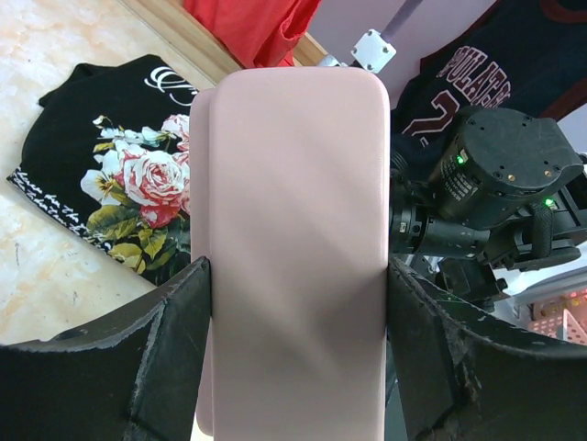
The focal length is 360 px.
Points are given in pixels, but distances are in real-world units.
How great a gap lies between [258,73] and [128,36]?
0.427 meters

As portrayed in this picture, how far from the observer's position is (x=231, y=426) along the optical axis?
14.2cm

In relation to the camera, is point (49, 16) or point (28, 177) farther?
point (49, 16)

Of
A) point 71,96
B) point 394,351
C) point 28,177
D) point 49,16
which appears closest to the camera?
point 394,351

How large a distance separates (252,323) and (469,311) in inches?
3.12

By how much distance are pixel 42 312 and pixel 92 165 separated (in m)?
0.133

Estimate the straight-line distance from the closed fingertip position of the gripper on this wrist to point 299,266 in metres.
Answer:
0.014

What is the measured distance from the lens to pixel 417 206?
0.825 ft

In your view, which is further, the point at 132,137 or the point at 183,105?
the point at 183,105

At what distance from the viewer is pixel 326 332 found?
136 millimetres

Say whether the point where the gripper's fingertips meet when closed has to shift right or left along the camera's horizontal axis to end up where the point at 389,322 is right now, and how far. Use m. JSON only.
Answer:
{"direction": "right", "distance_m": 0.034}

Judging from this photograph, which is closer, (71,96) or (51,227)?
(51,227)

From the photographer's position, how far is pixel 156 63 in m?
0.434

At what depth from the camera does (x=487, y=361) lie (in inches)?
2.59

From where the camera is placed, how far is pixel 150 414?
0.084 metres

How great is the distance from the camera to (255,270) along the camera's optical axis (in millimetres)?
137

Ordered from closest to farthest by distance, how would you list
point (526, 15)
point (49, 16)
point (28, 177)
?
point (28, 177)
point (49, 16)
point (526, 15)

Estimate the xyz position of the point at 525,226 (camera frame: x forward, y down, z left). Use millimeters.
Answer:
(251, 4, -160)

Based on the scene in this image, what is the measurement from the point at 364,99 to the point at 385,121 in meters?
0.012

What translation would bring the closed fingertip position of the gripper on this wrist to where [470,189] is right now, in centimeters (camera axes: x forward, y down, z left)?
(5.3, -3.7, -9.7)

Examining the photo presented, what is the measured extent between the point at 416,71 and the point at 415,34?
6.2cm

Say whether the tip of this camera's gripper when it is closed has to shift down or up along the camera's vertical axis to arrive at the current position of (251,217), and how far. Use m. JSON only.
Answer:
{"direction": "up", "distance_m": 0.021}

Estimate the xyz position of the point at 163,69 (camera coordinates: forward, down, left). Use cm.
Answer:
(43.4, -18.5, 16.4)

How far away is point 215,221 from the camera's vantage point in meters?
0.137

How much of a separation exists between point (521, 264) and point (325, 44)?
2.069 ft

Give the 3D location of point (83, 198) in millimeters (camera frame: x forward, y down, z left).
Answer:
(313, -20, 189)

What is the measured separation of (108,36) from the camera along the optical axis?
0.442 m
